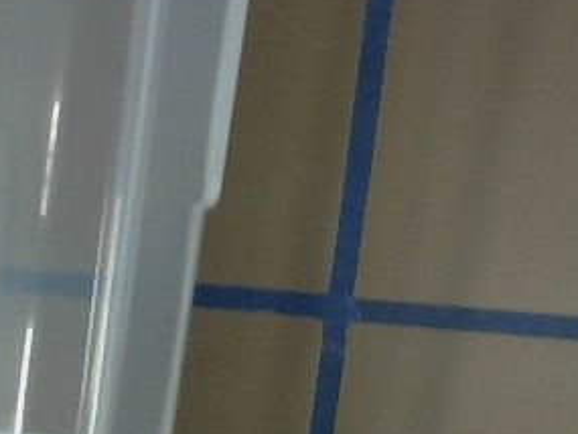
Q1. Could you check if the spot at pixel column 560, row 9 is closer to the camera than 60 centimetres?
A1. Yes

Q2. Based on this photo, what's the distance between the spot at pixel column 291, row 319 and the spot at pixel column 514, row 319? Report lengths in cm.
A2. ~9.0 centimetres

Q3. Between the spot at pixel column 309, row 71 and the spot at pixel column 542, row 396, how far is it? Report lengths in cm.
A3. ~16.4 centimetres

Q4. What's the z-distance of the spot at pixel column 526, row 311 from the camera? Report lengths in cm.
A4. ~38.9 centimetres

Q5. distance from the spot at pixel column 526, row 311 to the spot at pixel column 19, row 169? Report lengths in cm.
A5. ~20.8 centimetres

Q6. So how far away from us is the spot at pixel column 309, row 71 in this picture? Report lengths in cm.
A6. ~35.9 centimetres

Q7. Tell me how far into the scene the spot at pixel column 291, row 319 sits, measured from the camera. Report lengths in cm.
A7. ~37.4 centimetres

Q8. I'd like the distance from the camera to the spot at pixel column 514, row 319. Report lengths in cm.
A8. ~38.9 centimetres

